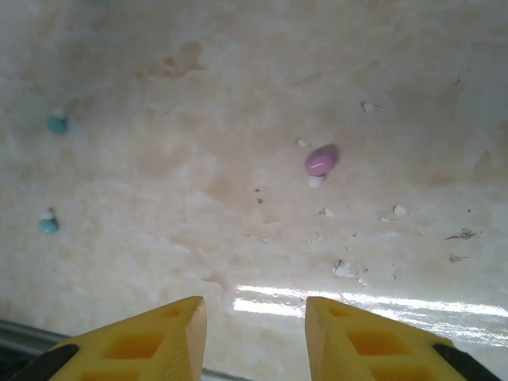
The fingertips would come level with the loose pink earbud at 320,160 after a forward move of 5.3in.
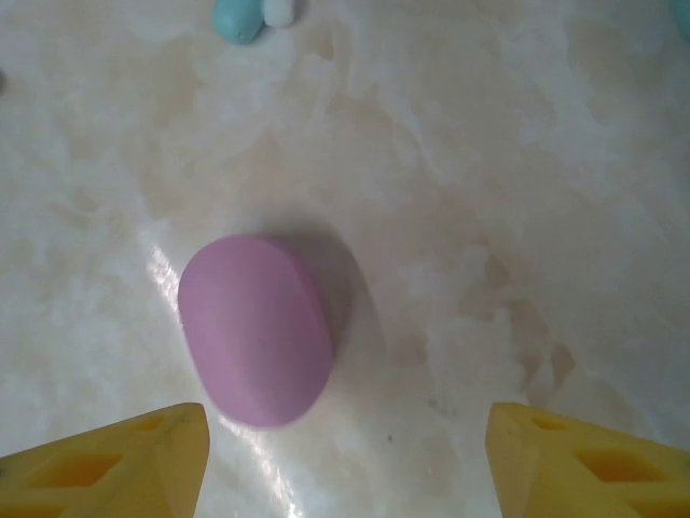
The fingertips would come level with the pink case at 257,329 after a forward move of 1.3in.
